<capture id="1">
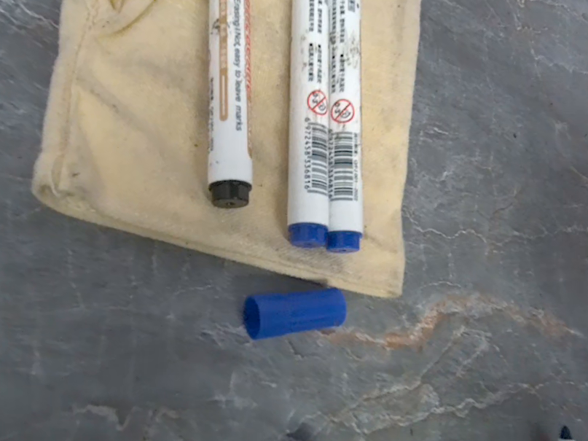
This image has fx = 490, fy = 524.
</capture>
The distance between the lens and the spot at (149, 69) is 6 inches.
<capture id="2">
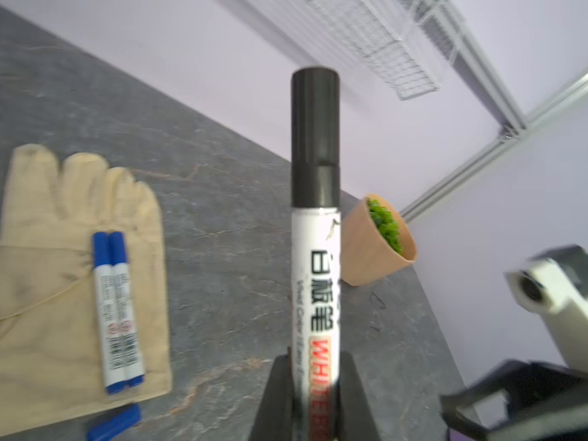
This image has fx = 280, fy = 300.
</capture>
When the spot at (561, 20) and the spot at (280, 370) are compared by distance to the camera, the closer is the spot at (280, 370).
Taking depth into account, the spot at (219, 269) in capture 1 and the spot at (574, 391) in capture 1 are 7 inches apart.
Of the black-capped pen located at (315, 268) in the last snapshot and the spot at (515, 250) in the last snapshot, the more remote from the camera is the spot at (515, 250) in the last snapshot.
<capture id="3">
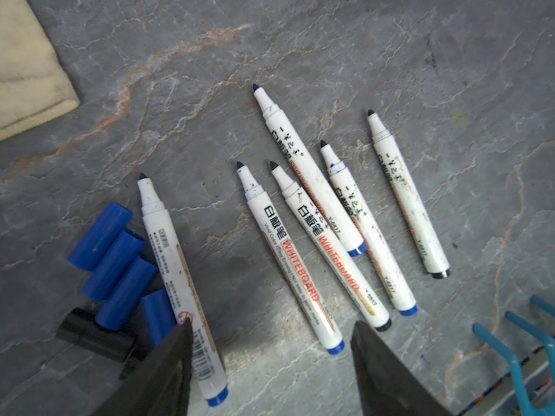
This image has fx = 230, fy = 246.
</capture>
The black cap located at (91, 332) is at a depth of 5 inches.
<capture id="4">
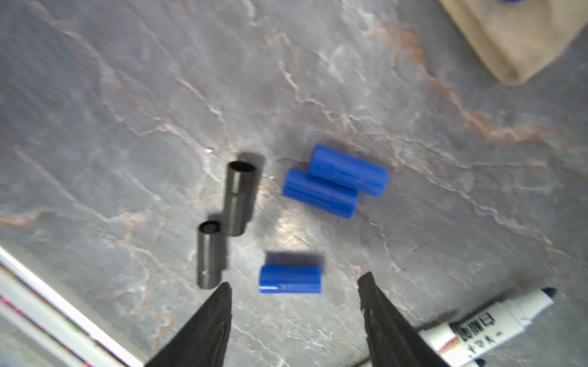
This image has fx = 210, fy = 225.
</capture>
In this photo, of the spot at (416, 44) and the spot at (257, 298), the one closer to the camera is the spot at (416, 44).
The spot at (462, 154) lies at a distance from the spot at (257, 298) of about 5 inches.
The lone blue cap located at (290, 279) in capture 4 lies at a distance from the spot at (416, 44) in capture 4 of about 5 inches.
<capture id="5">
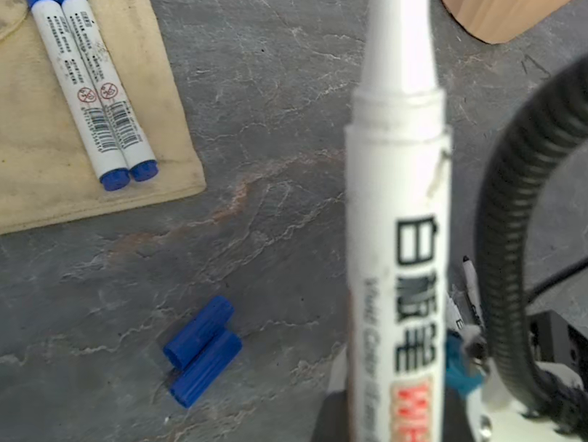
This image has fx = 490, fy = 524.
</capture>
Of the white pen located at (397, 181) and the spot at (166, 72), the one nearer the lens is the white pen located at (397, 181).
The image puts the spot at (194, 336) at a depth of 10 inches.
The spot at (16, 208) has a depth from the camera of 10 inches.
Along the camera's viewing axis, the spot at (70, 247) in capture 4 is 5 inches out.
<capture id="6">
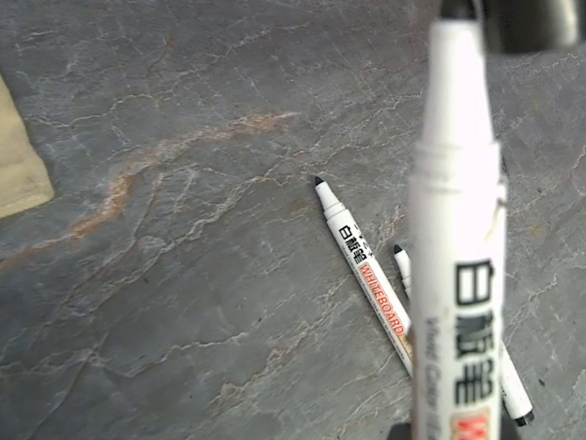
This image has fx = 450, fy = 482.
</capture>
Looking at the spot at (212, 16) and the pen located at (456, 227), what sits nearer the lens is the pen located at (456, 227).
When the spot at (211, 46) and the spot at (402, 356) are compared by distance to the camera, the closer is the spot at (402, 356).
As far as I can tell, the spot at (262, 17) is 12 inches from the camera.
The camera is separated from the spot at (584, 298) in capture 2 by 7 inches.
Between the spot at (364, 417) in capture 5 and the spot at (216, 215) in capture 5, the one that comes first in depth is the spot at (364, 417) in capture 5.
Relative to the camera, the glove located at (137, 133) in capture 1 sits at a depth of 6 inches.
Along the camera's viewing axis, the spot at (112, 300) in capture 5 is 10 inches out.
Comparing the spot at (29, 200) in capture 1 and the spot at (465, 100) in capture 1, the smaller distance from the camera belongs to the spot at (29, 200) in capture 1.
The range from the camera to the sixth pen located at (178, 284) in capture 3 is 5 inches.
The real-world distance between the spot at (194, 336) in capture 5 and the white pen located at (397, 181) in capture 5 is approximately 8 inches.
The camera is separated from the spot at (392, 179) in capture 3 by 7 inches.
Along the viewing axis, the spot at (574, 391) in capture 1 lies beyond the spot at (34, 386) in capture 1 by 4 inches.
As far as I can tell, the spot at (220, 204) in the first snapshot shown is 6 inches from the camera.
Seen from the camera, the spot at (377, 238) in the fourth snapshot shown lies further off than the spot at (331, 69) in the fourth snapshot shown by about 1 inch.
